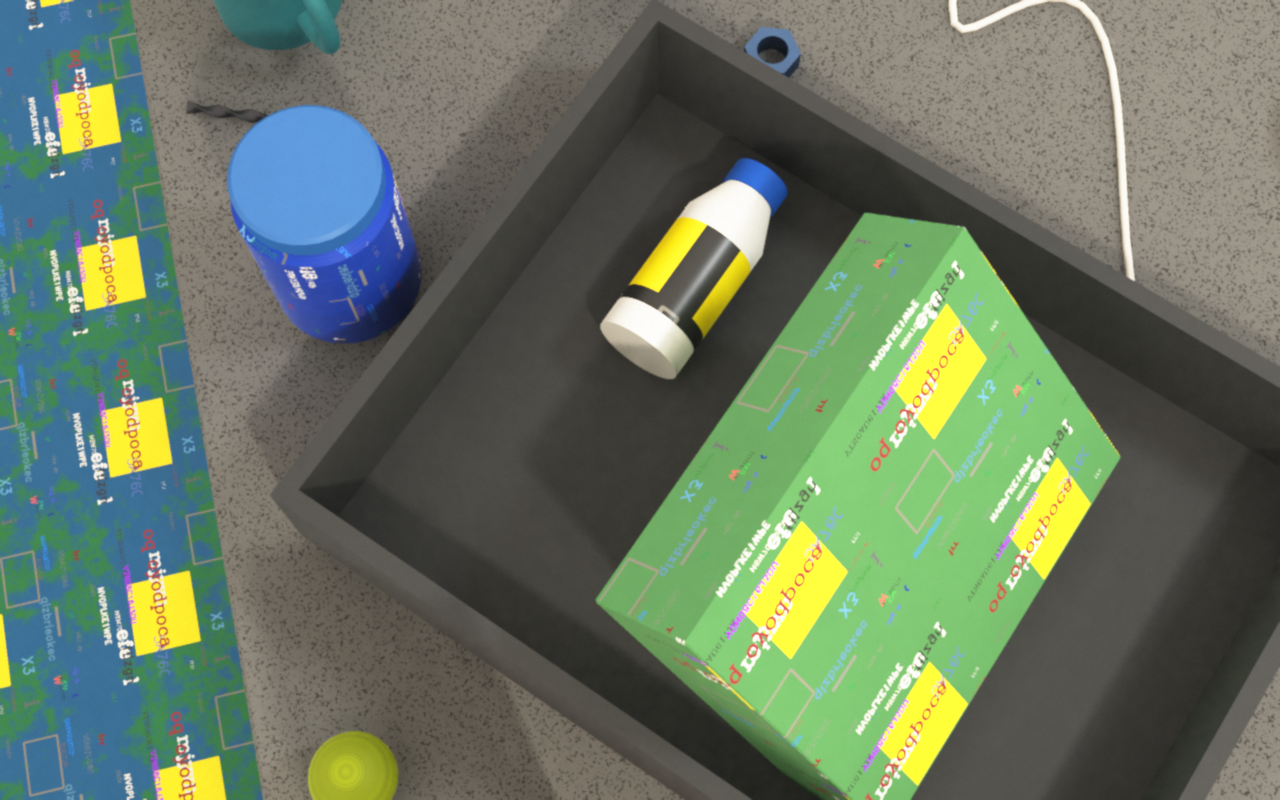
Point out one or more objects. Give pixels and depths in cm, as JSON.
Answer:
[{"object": "bottle", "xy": [695, 271], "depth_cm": 80.8}, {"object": "jar", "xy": [325, 223], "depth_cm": 73.5}]

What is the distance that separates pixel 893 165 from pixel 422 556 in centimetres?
28.9

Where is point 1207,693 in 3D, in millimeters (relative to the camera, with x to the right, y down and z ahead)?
(258, 133, 774)

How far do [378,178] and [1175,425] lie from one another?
1.309 ft

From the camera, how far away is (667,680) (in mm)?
790

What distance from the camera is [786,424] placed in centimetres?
67.7

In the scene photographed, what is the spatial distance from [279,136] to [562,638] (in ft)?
0.86

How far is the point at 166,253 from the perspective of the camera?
1866 millimetres

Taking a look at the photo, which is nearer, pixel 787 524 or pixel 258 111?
pixel 787 524

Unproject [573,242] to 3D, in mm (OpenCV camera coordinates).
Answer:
(-34, -80, 861)

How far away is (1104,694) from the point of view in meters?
0.79

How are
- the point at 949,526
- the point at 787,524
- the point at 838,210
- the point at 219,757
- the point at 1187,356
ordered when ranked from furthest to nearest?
1. the point at 219,757
2. the point at 838,210
3. the point at 1187,356
4. the point at 949,526
5. the point at 787,524

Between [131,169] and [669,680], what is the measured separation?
51.57 inches

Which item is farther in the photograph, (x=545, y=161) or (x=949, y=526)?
(x=545, y=161)

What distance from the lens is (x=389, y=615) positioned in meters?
0.80

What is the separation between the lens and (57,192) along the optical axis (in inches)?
74.43

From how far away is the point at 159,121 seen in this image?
0.89 metres

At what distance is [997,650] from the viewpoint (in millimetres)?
754
